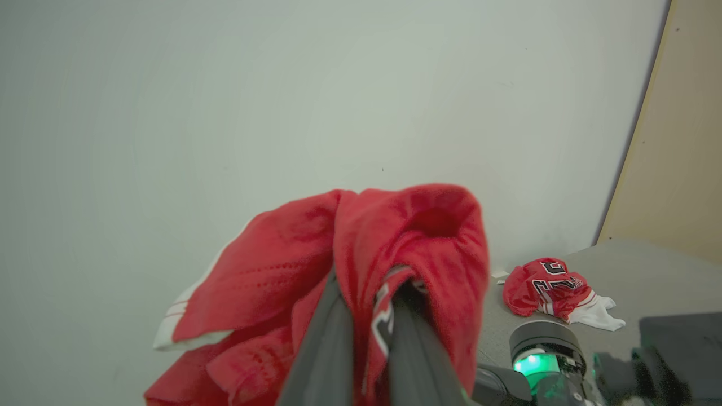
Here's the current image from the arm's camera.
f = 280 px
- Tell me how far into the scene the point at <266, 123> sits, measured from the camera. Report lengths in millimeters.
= 546
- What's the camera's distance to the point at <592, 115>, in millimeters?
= 1094
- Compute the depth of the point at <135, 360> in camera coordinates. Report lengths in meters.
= 0.555
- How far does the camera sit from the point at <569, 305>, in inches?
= 20.6
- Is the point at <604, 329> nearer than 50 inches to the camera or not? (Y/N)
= Y
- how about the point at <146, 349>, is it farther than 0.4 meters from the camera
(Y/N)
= Y
